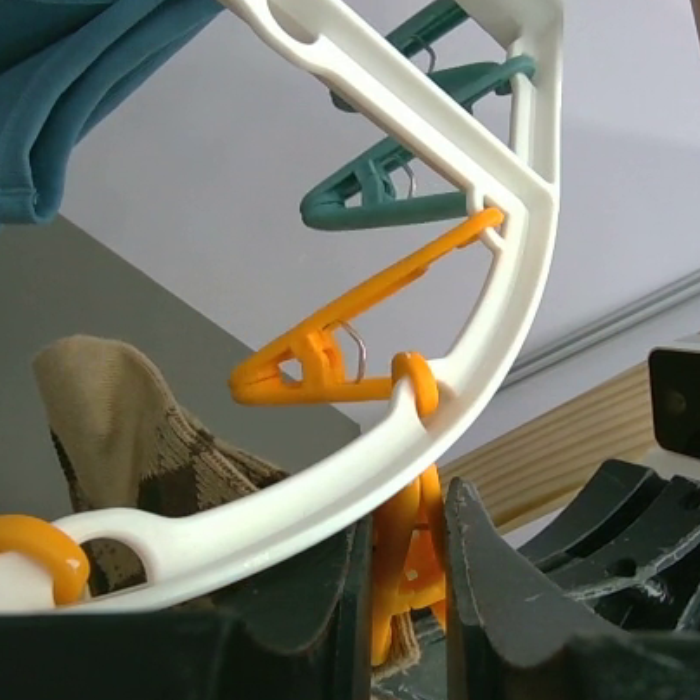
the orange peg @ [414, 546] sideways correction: Right by 0.001 m.
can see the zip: No.
